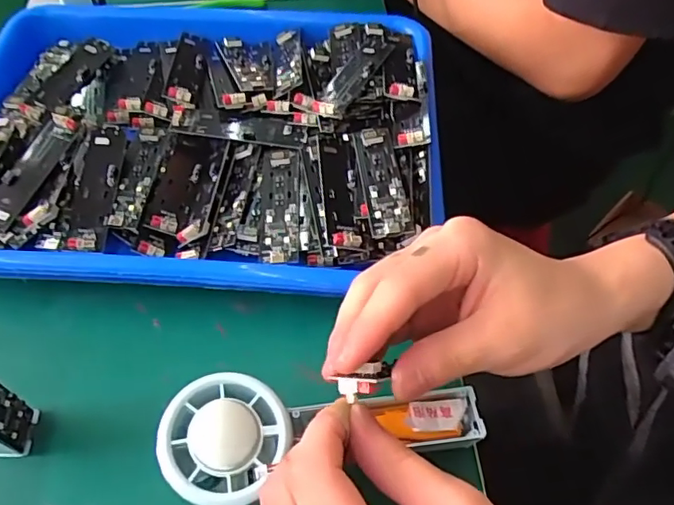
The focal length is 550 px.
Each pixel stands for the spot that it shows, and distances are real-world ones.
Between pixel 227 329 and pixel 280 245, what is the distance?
61 mm

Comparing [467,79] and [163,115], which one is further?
[467,79]

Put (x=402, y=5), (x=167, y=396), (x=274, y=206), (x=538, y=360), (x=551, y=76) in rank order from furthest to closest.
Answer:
1. (x=402, y=5)
2. (x=551, y=76)
3. (x=274, y=206)
4. (x=167, y=396)
5. (x=538, y=360)

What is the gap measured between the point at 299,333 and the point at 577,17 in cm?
28.7

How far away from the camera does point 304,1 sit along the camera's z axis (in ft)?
1.733

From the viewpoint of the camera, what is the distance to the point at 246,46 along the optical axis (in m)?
0.434

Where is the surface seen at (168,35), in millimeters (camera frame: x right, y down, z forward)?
(-137, -176, 440)

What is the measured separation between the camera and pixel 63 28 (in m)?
0.440

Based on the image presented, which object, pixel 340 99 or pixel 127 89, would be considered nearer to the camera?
pixel 340 99

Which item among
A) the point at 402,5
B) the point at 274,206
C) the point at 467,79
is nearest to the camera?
the point at 274,206

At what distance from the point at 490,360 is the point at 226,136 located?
0.225 metres

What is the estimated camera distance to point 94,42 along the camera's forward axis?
0.421 metres

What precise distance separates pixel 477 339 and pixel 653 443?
0.558 feet

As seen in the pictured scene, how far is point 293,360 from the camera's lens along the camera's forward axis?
31.6cm

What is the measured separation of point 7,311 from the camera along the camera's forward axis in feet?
1.086

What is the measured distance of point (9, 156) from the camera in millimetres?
356

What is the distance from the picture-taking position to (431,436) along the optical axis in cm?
26.9

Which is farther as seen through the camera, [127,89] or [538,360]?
[127,89]

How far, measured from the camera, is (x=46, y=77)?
0.415m

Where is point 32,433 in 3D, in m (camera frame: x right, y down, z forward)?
(-0.166, 0.099, 0.289)

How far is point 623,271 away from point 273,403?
0.181 meters

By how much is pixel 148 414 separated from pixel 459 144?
0.469 metres

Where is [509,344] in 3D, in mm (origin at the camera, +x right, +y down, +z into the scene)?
(73, 39, 241)
